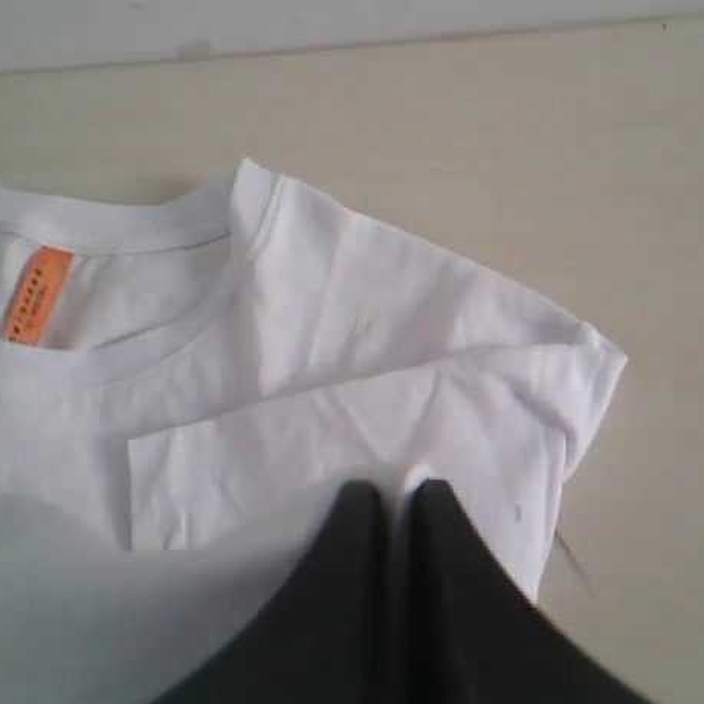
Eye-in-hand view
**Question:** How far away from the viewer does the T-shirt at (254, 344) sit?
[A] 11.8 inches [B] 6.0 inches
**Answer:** [A]

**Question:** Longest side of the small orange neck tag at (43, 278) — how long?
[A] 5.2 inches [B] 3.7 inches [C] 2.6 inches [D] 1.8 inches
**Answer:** [D]

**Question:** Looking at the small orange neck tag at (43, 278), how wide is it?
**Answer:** 0.7 inches

